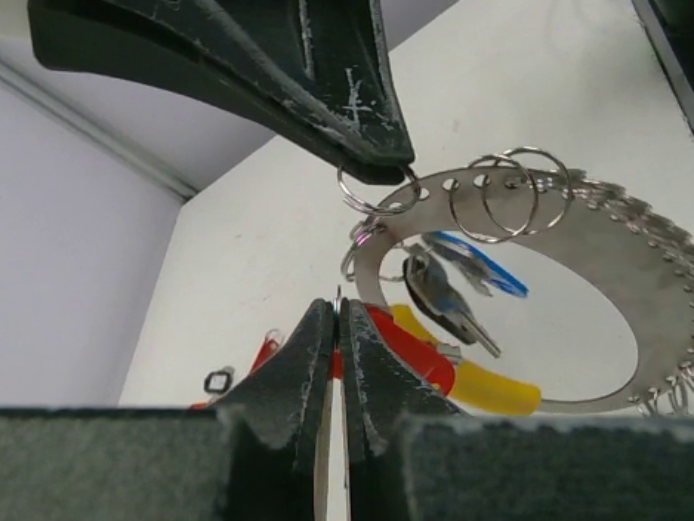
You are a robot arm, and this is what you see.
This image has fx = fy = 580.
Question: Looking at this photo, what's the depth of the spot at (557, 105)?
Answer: Roughly 45.4 cm from the viewpoint.

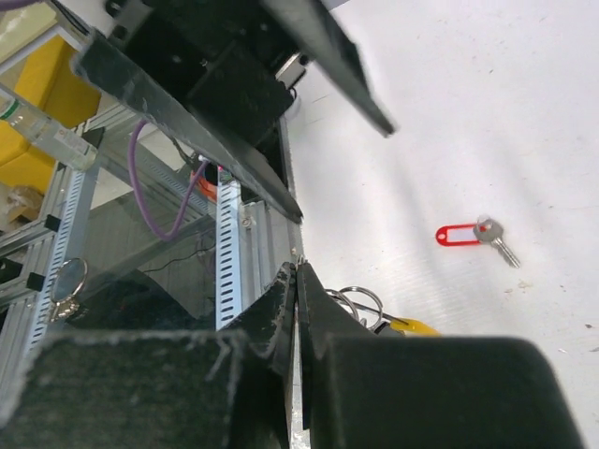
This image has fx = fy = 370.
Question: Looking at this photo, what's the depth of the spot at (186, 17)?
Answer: Roughly 16.6 cm from the viewpoint.

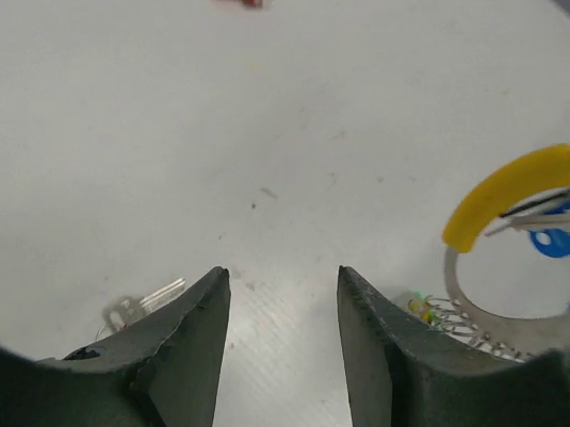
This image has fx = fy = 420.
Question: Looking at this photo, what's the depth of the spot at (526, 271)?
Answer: Roughly 35.2 cm from the viewpoint.

